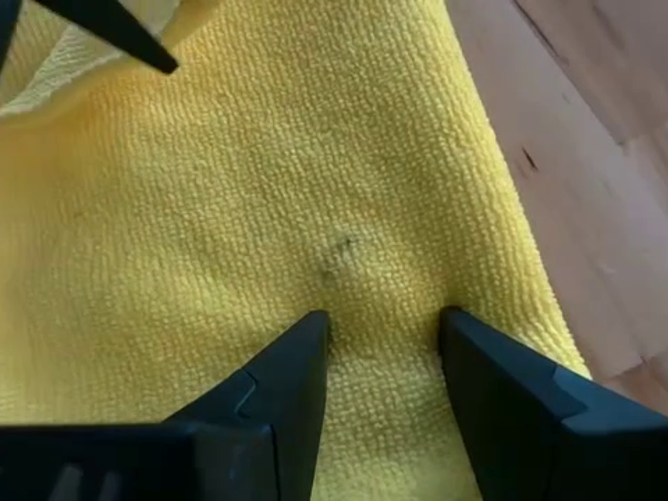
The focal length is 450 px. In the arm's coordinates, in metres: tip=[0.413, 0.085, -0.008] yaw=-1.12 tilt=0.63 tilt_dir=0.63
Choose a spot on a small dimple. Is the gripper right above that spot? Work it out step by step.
Small dimple: pixel (340, 258)
Spot straight below the gripper: (390, 329)
Offset right in the image ~ -0.012 m
Offset up in the image ~ 0.017 m
Image right, in the arm's axes = (cos(yaw), sin(yaw)) = (cos(-1.12), sin(-1.12)) = (0.436, -0.900)
Image up, in the arm's axes = (-sin(yaw), cos(yaw)) = (0.900, 0.436)
Move = offset right * image right + offset up * image up = -0.012 * (0.436, -0.900) + 0.017 * (0.900, 0.436) = (0.010, 0.018) m
Target = tip + move = (0.413, 0.085) + (0.010, 0.018) = (0.423, 0.103) m
Distance to move = sqrt(0.010**2 + 0.018**2) = 0.021 m
Lined up (within 0.02 m)? 0.021 >= 0.02, so no
